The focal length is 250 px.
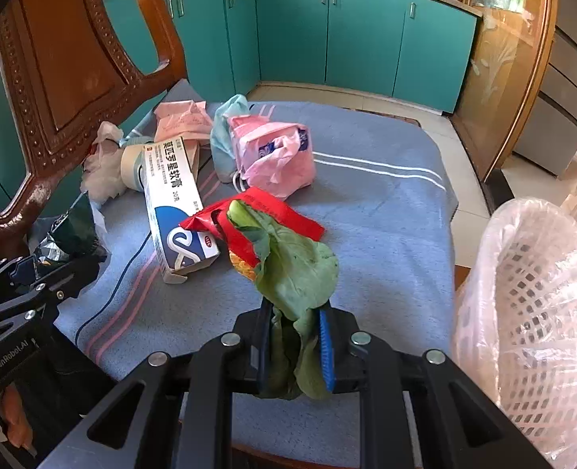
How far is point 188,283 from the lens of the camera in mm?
177

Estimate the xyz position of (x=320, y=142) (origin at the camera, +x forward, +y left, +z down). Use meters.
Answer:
(0.270, -0.036, -0.106)

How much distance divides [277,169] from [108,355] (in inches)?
7.73

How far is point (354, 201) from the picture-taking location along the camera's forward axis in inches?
8.46

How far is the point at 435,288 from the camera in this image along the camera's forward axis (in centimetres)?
15.6

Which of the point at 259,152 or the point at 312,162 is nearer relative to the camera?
the point at 259,152

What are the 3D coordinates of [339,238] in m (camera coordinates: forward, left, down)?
(0.192, -0.040, 0.003)

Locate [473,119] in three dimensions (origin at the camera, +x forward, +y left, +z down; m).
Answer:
(0.944, -0.995, -0.622)

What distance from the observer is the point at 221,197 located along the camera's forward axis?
0.761 ft

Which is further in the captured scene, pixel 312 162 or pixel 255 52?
pixel 255 52

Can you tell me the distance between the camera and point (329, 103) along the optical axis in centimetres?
125.0

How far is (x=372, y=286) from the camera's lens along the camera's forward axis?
165mm

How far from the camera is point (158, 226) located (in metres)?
0.17

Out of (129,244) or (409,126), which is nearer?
(129,244)

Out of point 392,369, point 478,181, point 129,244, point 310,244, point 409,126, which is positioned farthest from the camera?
point 478,181

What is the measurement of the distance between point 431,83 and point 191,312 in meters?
1.62

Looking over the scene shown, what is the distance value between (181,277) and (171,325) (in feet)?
0.12

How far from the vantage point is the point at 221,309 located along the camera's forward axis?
164 millimetres

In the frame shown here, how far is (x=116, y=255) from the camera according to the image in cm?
19.6

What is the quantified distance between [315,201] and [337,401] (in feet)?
0.53

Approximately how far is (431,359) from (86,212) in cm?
17.8

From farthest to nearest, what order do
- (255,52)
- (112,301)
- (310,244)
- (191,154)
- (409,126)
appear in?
(255,52) → (409,126) → (191,154) → (112,301) → (310,244)

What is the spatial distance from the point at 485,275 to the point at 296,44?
1543 mm
